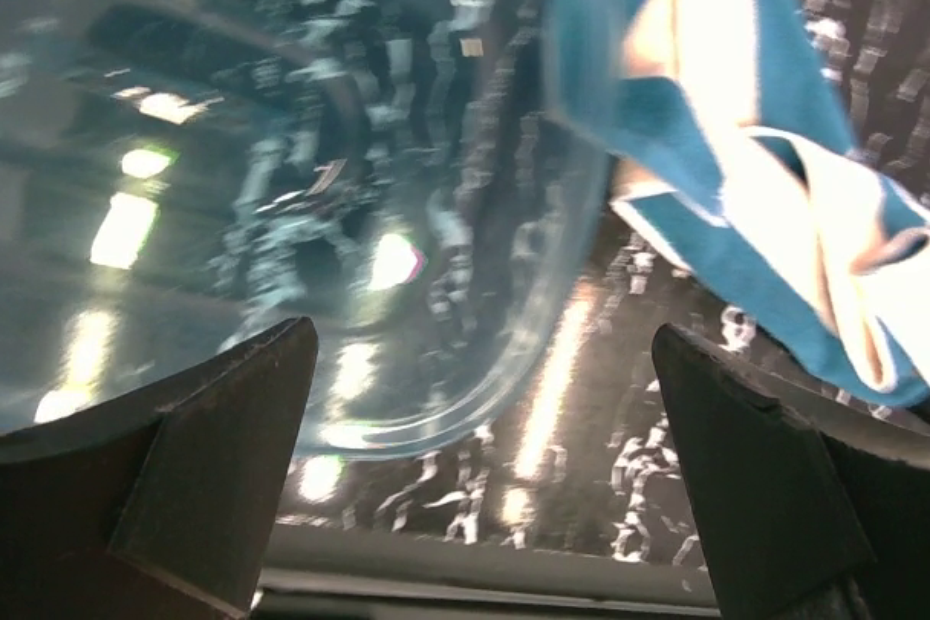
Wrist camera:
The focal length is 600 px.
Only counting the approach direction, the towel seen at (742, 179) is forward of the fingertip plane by 18.9 cm.
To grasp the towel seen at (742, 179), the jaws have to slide right.
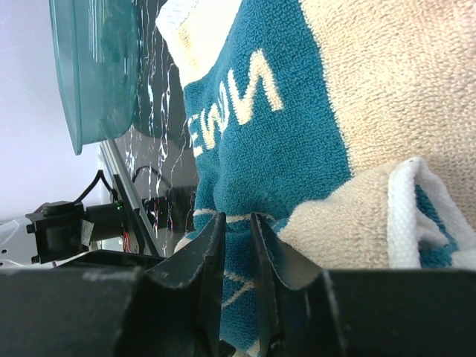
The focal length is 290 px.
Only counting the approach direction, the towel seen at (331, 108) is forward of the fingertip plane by 0.7 cm.
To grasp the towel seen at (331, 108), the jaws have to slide right.
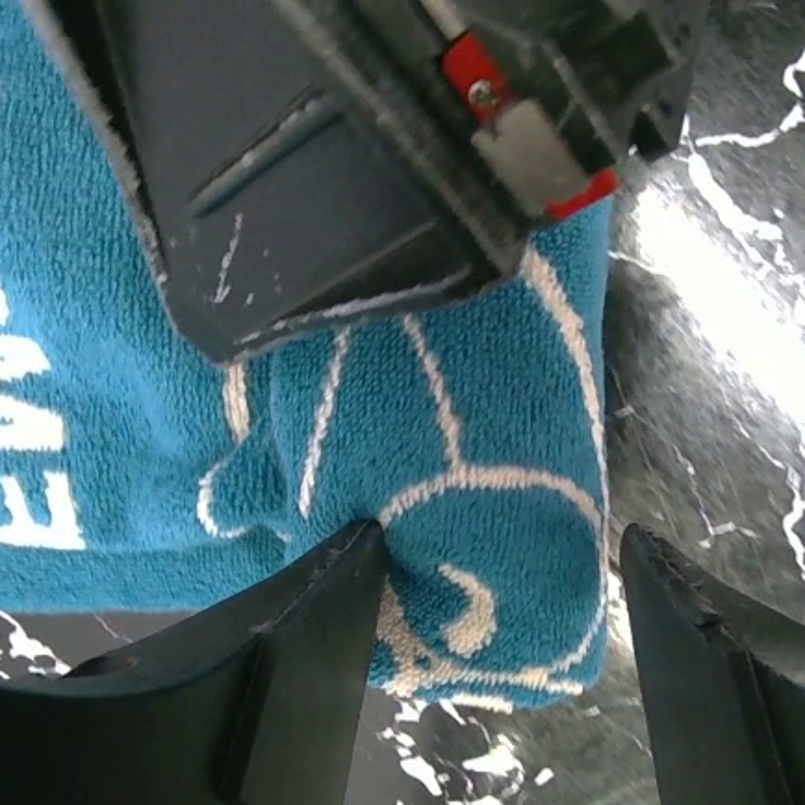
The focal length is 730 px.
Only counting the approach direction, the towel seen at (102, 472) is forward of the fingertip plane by 1.6 cm.
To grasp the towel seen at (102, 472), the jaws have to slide left.
